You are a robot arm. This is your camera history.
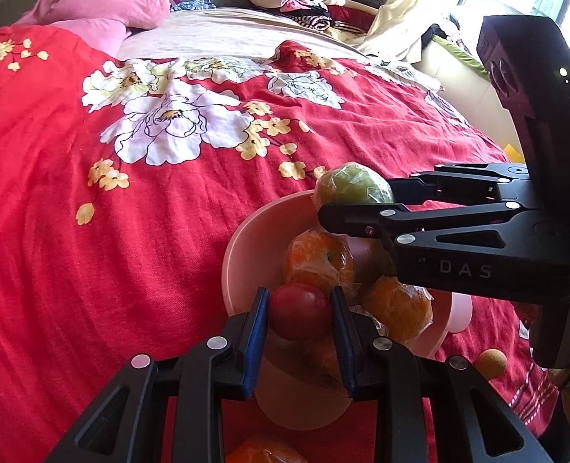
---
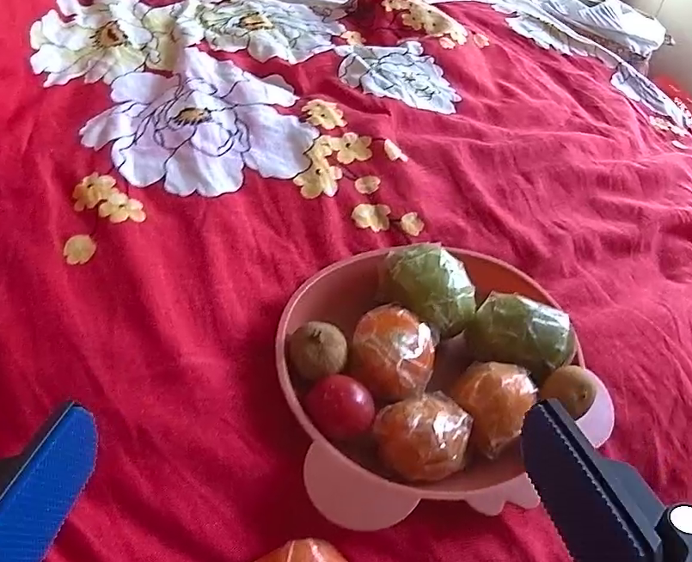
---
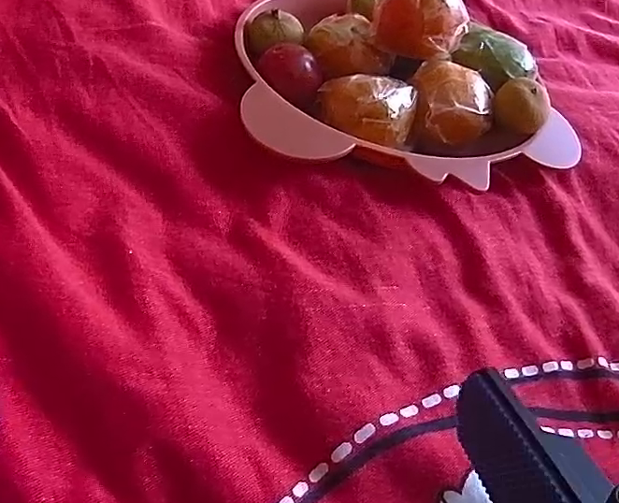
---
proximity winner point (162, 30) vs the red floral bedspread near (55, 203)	the red floral bedspread near (55, 203)
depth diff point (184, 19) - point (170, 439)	11.1 cm
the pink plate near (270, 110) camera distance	21.8 cm
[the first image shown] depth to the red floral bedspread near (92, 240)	12.6 cm
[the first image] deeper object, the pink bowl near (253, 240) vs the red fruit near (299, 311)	the pink bowl
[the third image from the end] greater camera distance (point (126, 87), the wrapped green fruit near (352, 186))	point (126, 87)
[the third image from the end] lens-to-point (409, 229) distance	10.1 cm
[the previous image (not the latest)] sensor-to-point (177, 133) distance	30.9 cm
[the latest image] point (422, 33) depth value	22.9 cm
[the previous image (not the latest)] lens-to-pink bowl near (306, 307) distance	24.8 cm
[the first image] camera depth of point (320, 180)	15.0 cm
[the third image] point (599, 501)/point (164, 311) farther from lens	point (164, 311)
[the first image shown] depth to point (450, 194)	13.9 cm
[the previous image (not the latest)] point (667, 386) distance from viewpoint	25.8 cm
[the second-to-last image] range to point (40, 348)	20.2 cm
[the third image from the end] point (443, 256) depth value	7.5 cm
